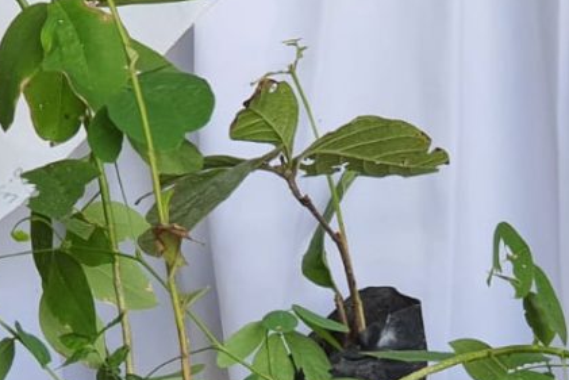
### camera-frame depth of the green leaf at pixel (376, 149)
85.5 cm

